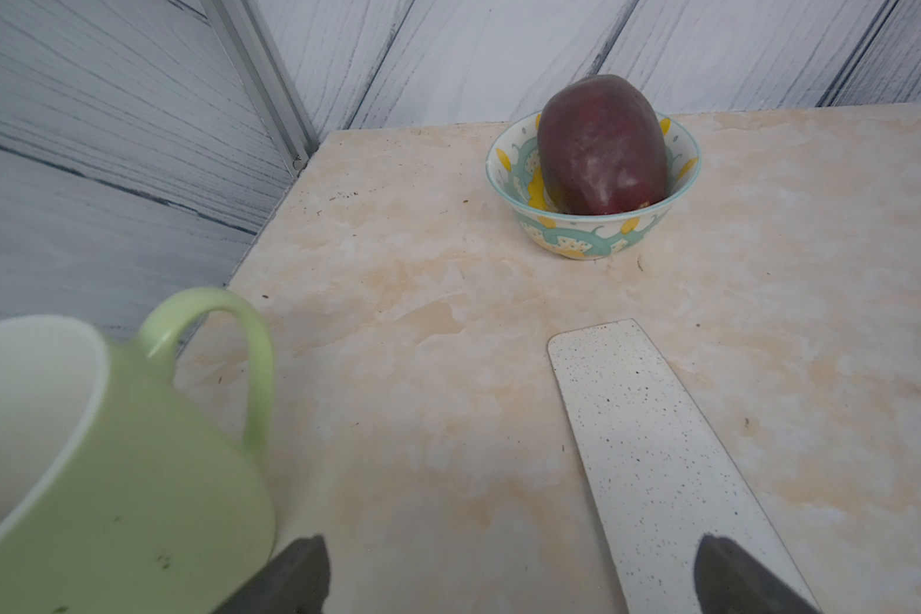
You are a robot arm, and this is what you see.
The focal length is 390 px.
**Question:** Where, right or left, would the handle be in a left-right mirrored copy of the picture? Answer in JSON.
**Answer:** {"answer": "right"}

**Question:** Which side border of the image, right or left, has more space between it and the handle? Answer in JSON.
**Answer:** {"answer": "right"}

